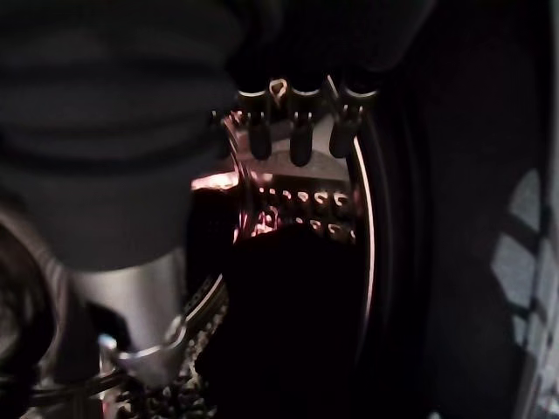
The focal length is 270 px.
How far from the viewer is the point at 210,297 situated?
0.575 metres

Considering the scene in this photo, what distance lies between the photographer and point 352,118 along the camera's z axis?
0.373ft

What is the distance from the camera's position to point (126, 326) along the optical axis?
0.083 m

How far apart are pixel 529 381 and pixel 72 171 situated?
7.15 inches

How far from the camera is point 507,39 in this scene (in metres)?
0.098

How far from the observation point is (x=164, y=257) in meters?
0.076

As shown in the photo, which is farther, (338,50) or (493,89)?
(493,89)

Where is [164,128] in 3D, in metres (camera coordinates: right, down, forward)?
(-0.021, -0.019, 0.057)

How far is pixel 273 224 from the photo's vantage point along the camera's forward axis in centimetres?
55.9

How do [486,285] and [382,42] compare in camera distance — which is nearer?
[382,42]

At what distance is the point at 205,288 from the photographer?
58.9 cm

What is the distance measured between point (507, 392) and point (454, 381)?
0.075 feet

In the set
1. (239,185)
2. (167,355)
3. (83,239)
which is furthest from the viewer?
(239,185)

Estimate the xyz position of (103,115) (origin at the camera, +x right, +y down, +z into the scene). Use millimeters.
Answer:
(-29, -19, 49)

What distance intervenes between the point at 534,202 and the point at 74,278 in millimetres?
160

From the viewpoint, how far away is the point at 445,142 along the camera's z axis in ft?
0.420

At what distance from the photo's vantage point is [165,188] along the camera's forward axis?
0.064 m

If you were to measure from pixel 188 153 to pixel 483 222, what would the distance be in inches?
5.18

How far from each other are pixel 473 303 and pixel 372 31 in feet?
0.428

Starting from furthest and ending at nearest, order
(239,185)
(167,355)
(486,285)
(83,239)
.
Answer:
(239,185), (486,285), (167,355), (83,239)

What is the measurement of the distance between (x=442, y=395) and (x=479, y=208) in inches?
4.01

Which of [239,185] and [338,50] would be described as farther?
[239,185]

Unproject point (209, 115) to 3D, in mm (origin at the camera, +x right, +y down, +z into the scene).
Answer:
(-13, -24, 63)
